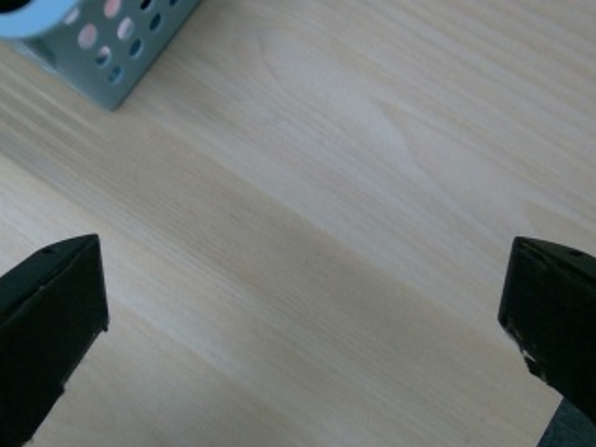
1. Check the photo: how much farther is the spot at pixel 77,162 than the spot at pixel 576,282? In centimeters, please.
Looks like 11.6 centimetres.
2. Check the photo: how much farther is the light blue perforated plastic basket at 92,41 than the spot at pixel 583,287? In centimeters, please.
Looks like 7.3 centimetres.
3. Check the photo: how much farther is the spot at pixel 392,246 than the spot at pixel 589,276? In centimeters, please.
Looks like 12.3 centimetres.
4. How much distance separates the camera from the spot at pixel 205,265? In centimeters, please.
About 18.7 centimetres.
